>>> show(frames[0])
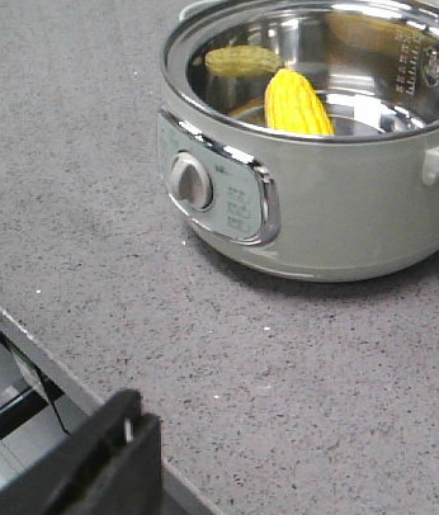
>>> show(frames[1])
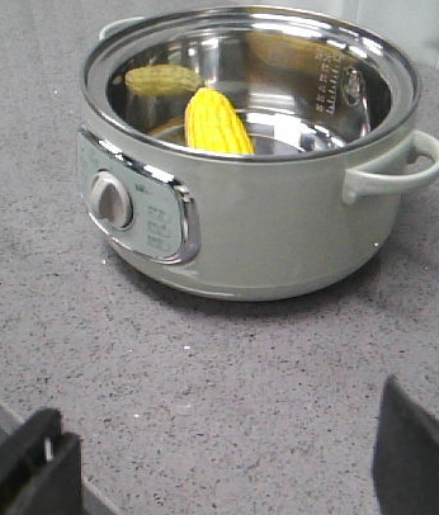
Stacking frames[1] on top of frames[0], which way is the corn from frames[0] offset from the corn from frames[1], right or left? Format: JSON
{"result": "right"}
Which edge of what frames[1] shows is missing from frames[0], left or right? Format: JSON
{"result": "right"}
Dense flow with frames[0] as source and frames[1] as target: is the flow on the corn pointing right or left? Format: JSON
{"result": "left"}
